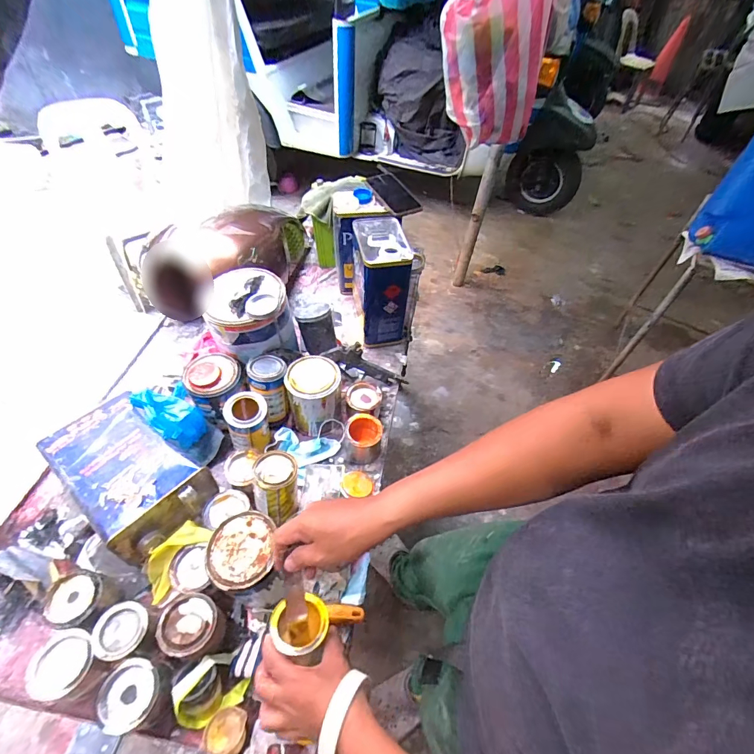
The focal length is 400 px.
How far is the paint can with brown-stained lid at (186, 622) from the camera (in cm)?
56.2
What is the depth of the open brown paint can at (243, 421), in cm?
72.9
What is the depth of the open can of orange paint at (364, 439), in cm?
78.7
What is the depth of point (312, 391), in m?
0.754
